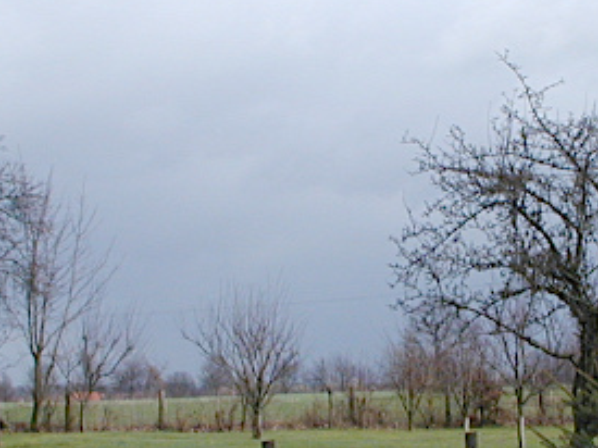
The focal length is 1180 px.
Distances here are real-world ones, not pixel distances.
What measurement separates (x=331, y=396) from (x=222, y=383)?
14.8 feet

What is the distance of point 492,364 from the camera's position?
115 feet

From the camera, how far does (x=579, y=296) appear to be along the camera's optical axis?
46.7 ft

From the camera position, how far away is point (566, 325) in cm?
1677

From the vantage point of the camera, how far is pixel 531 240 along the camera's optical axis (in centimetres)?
1518

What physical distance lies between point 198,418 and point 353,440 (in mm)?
12811

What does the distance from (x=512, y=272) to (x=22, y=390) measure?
137ft

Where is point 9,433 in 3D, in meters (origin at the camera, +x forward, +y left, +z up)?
(42.94, 10.31, -7.56)

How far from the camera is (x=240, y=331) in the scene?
40.8 metres

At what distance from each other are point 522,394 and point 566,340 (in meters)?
12.9

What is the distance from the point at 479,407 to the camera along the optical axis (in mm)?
39852

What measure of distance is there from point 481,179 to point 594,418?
781cm

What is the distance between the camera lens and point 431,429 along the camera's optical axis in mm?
40362

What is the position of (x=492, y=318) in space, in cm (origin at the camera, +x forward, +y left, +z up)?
(1522, -254, -124)

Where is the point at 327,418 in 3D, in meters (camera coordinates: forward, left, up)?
(43.28, -1.05, -7.22)

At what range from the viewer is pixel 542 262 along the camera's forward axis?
14161mm

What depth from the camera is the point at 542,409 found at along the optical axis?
36120 mm

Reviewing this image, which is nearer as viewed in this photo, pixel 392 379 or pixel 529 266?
pixel 529 266

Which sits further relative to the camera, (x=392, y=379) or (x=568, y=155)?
(x=392, y=379)

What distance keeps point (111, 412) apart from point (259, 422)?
1182 cm
